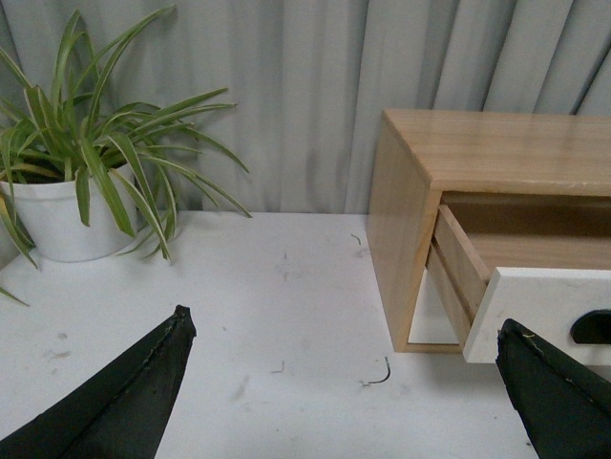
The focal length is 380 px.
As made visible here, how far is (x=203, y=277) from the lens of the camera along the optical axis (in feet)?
1.749

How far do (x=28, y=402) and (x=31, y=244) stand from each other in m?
0.290

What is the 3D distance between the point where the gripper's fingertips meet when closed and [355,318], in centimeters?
38.4

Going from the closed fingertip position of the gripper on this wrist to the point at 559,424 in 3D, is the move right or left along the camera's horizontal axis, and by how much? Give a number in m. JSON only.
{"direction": "right", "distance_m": 0.044}

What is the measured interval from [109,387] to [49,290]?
1.723 feet

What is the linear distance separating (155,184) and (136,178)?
0.133 metres

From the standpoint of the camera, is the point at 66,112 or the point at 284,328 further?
the point at 66,112

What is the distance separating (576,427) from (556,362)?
1.2 cm

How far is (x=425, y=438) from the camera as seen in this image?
13.43 inches

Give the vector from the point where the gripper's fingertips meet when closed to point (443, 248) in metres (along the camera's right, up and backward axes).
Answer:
(0.109, 0.010, -0.222)

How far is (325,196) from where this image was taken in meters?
0.689

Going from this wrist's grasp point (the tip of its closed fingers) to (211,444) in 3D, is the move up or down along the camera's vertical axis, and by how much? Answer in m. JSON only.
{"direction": "down", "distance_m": 0.162}

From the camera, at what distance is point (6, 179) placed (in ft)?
1.545

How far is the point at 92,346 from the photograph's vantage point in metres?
0.421

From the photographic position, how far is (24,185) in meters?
0.459

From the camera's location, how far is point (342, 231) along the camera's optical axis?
0.653 meters

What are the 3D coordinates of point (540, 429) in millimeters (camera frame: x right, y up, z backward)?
(53, -43, -84)

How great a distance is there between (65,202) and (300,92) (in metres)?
0.359

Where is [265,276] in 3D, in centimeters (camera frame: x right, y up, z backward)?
(-5.6, -5.9, -54.1)

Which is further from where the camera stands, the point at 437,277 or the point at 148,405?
the point at 437,277

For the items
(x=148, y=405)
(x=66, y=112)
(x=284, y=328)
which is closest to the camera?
(x=148, y=405)

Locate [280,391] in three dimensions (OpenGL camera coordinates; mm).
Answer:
(-25, -156, -380)

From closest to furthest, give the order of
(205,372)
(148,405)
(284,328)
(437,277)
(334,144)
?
1. (148,405)
2. (437,277)
3. (205,372)
4. (284,328)
5. (334,144)

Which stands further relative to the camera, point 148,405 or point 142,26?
point 142,26

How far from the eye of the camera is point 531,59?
0.533 meters

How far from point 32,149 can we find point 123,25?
213mm

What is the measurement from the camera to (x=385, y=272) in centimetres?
48.7
